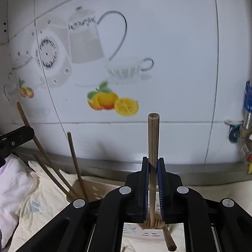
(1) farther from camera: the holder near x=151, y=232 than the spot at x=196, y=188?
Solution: No.
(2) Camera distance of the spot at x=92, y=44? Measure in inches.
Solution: 8.5 inches.
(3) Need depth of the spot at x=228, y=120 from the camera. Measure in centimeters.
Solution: 21.9 centimeters.
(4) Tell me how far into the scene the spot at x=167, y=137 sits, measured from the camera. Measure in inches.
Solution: 11.0 inches.
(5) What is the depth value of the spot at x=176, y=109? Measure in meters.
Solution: 0.241 meters.
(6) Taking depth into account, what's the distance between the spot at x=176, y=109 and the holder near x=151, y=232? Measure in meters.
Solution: 0.226 meters.
